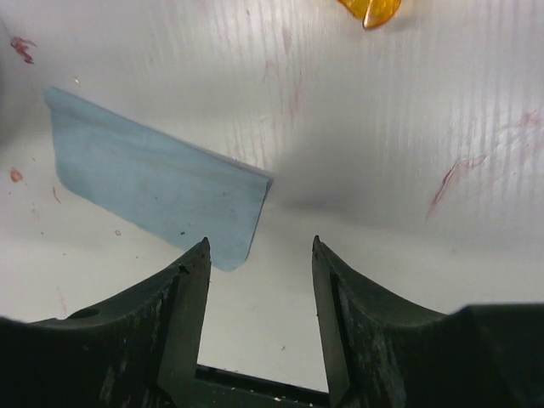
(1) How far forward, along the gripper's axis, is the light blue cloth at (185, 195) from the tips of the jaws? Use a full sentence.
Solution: Along where the gripper points, the separation between its tips and the light blue cloth is 4.6 cm.
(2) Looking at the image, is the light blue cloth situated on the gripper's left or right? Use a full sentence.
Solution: To grasp the light blue cloth, the jaws have to slide left.
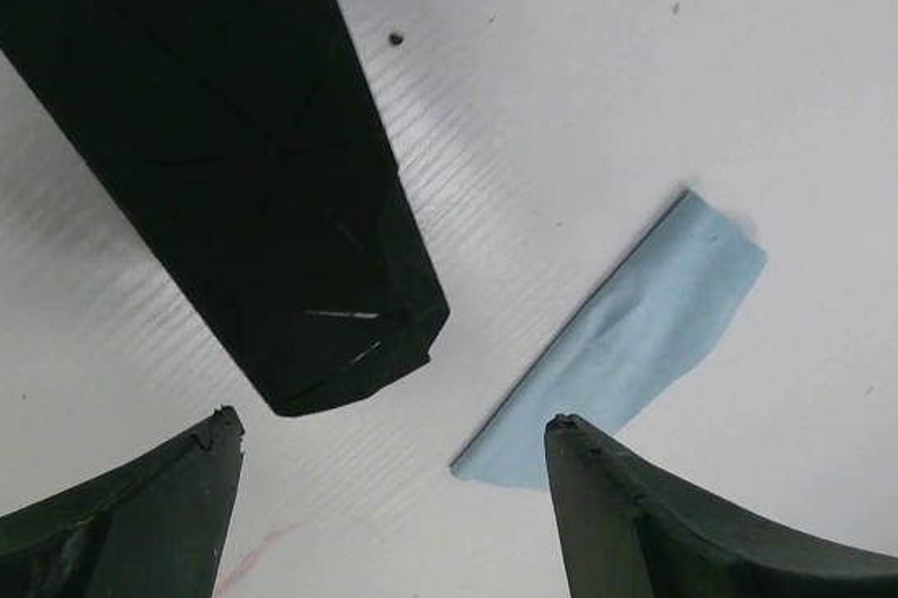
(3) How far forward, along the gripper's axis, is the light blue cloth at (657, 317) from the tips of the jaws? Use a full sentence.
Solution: Along where the gripper points, the separation between its tips and the light blue cloth is 7.8 cm.
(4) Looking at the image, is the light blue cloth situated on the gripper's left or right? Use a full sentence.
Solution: To grasp the light blue cloth, the jaws have to slide right.
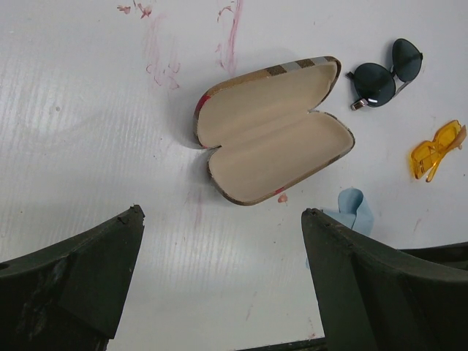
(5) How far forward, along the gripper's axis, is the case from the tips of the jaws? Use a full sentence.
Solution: Along where the gripper points, the separation between its tips and the case is 13.9 cm.
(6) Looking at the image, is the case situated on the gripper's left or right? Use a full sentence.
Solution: To grasp the case, the jaws have to slide right.
